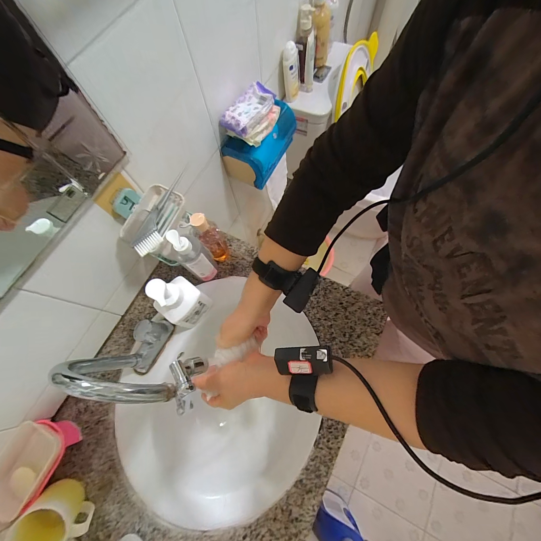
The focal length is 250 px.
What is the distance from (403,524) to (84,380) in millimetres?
1408

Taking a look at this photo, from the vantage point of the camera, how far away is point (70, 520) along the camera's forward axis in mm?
440

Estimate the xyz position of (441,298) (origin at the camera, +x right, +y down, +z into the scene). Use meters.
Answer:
(0.170, 0.027, 0.250)

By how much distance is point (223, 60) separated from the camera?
0.75 m

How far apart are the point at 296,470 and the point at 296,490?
31 millimetres

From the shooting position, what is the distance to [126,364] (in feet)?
1.59

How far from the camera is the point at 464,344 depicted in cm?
24.1

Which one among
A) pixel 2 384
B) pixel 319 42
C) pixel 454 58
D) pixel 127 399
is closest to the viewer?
pixel 454 58

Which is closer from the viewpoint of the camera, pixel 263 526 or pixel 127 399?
pixel 127 399

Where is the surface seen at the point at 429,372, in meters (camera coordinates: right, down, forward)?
(0.171, 0.109, 0.270)

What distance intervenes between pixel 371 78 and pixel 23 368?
0.69m

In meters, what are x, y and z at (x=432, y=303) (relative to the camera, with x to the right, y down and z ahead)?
(0.169, 0.034, 0.263)

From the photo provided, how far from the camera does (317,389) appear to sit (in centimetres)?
32.1

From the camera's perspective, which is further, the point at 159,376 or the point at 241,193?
the point at 241,193

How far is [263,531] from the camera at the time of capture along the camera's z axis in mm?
475

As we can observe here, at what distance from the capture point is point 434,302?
260mm

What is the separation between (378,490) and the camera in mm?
1078

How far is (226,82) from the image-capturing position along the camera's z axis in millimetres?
835

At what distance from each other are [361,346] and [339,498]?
922 millimetres

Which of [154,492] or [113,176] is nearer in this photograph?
[113,176]

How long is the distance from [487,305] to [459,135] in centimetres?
13.8

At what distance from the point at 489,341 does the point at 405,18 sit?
1961mm

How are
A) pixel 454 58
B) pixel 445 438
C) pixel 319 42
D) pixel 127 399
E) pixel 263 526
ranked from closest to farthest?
pixel 454 58 < pixel 445 438 < pixel 127 399 < pixel 263 526 < pixel 319 42
